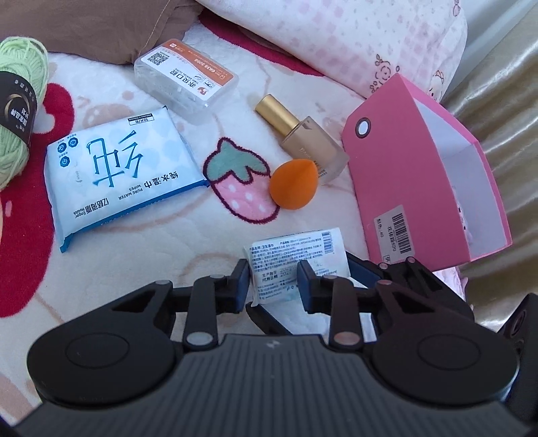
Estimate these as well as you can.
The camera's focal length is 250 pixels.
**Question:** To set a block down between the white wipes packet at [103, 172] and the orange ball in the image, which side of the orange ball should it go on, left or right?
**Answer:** left

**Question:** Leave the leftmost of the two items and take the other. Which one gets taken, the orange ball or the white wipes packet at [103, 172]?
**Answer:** the orange ball

